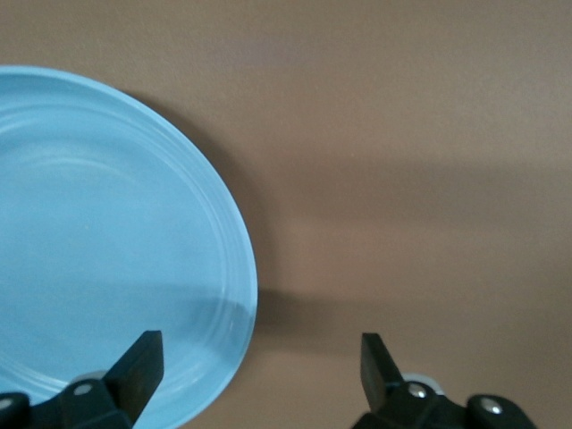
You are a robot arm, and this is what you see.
For this image, determine the depth of the spot at (245, 349). -> 18.2 cm
For this image, determine the depth of the spot at (319, 132). -> 17.2 cm
For this image, determine the depth of the spot at (451, 142). -> 17.2 cm
For this image, determine the depth of the spot at (504, 133). -> 17.0 cm
For this image, determine the depth of the spot at (259, 79). -> 16.6 cm
For this image, determine the depth of the spot at (110, 399). -> 10.1 cm
What depth does the camera see the spot at (339, 374) at? -> 20.3 cm
Give the 3D distance separating the spot at (259, 79) and the spot at (451, 142). -> 10.0 cm
